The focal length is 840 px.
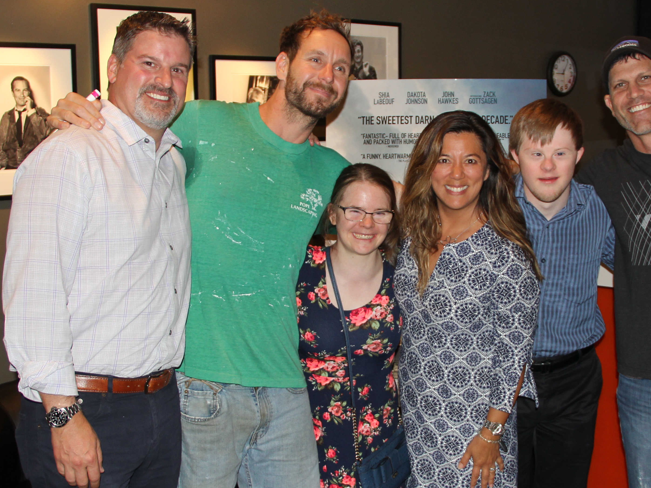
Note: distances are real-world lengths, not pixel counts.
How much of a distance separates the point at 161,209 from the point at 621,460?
2.08 m

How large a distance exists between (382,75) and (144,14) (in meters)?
2.85

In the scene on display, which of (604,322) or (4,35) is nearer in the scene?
(604,322)

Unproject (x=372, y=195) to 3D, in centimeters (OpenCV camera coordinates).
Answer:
(13, -13, 233)

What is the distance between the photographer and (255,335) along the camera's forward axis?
228cm

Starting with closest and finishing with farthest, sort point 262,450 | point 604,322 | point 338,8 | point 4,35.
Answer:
point 262,450 < point 604,322 < point 4,35 < point 338,8

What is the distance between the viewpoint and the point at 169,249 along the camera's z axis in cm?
211

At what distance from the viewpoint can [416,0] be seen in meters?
5.00

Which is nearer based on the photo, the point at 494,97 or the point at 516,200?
the point at 516,200

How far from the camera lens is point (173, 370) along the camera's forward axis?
2.19 m

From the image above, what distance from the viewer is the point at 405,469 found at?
2410mm

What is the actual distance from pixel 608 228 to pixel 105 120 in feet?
4.85

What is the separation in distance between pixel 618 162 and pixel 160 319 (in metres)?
1.43

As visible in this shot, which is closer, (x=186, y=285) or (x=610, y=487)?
(x=186, y=285)

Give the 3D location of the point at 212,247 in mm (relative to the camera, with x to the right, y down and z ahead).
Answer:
(-303, 11, 2293)

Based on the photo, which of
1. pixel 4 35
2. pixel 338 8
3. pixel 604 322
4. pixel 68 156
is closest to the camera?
pixel 68 156

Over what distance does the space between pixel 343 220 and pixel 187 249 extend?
442 mm

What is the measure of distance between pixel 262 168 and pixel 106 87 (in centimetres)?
177

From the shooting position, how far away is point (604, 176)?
250 cm

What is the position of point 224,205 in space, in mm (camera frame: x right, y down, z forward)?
(-272, -102, 2308)

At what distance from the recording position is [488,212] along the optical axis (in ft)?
7.72

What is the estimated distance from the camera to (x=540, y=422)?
2.57 metres

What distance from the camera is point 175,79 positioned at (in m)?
2.13
